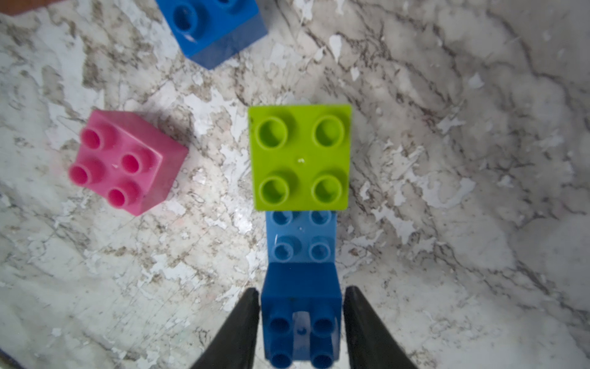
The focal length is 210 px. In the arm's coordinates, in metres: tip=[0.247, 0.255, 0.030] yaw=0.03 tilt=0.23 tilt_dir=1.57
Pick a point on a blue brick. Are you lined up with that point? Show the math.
Blue brick: pixel (216, 27)
Going straight down, the gripper lands at: (297, 301)
Error right in the picture ≈ -0.030 m
Error up in the picture ≈ 0.105 m
Picture right, in the arm's axes = (cos(yaw), sin(yaw)) = (cos(0.03), sin(0.03)) = (1.000, 0.030)
Picture up, in the arm's axes = (-sin(yaw), cos(yaw)) = (-0.030, 1.000)
Move = error right × picture right + error up × picture up = -0.030 × (1.000, 0.030) + 0.105 × (-0.030, 1.000) = (-0.033, 0.104) m
New position = tip + move = (0.247, 0.255) + (-0.033, 0.104) = (0.214, 0.359) m
Length of the move = √((-0.033)² + 0.104²) = 0.109 m
Lined up (within 0.02 m)? 0.109 ≥ 0.02, so no
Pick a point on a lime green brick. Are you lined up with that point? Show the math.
Lime green brick: pixel (300, 137)
Going straight down, the gripper lands at: (297, 301)
Error right in the picture ≈ 0.000 m
Error up in the picture ≈ 0.069 m
Picture right, in the arm's axes = (cos(yaw), sin(yaw)) = (cos(0.03), sin(0.03)) = (1.000, 0.030)
Picture up, in the arm's axes = (-sin(yaw), cos(yaw)) = (-0.030, 1.000)
Move = error right × picture right + error up × picture up = 0.000 × (1.000, 0.030) + 0.069 × (-0.030, 1.000) = (-0.002, 0.069) m
New position = tip + move = (0.247, 0.255) + (-0.002, 0.069) = (0.245, 0.324) m
Length of the move = √((-0.002)² + 0.069²) = 0.069 m
Lined up (within 0.02 m)? 0.069 ≥ 0.02, so no
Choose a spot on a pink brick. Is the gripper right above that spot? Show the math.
Pink brick: pixel (130, 159)
Going straight down, the gripper lands at: (297, 301)
Error right in the picture ≈ -0.069 m
Error up in the picture ≈ 0.060 m
Picture right, in the arm's axes = (cos(yaw), sin(yaw)) = (cos(0.03), sin(0.03)) = (1.000, 0.030)
Picture up, in the arm's axes = (-sin(yaw), cos(yaw)) = (-0.030, 1.000)
Move = error right × picture right + error up × picture up = -0.069 × (1.000, 0.030) + 0.060 × (-0.030, 1.000) = (-0.071, 0.058) m
New position = tip + move = (0.247, 0.255) + (-0.071, 0.058) = (0.176, 0.313) m
Length of the move = √((-0.071)² + 0.058²) = 0.092 m
Lined up (within 0.02 m)? 0.092 ≥ 0.02, so no
